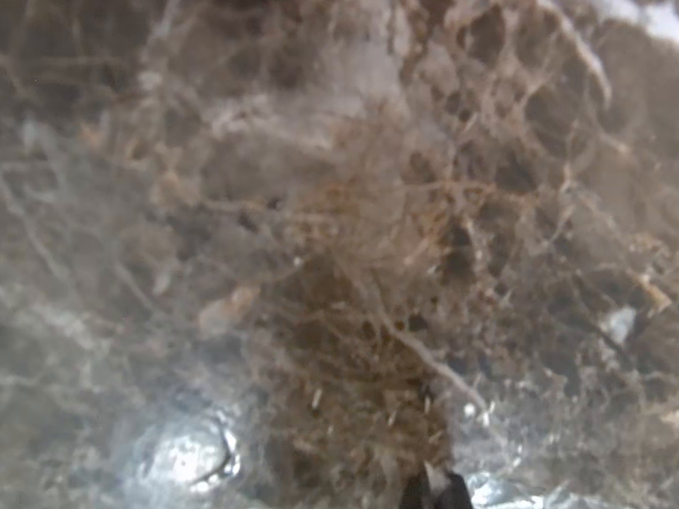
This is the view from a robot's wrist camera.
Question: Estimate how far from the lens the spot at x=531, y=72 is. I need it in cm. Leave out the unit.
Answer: 8.1

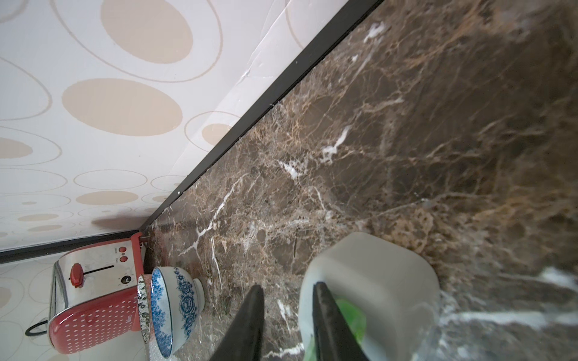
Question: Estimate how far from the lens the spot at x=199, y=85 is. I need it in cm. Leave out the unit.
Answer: 21.6

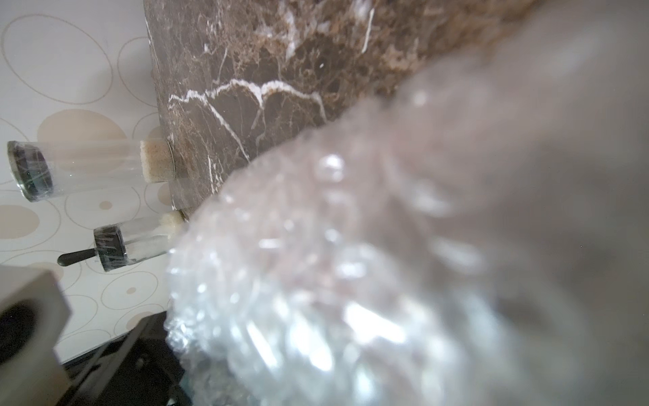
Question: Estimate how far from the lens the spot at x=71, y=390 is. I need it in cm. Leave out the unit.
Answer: 11.6

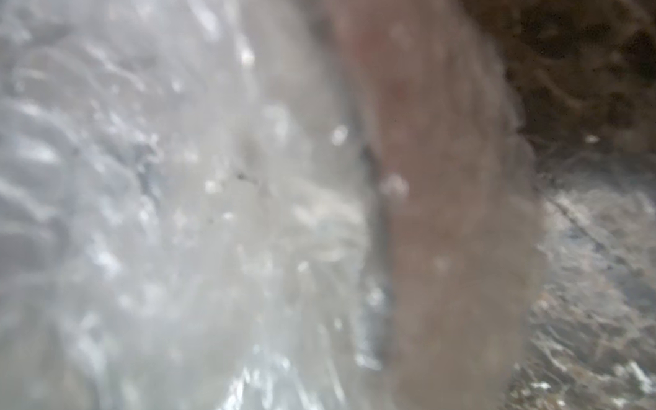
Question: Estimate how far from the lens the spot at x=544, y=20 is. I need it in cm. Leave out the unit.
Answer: 7.8

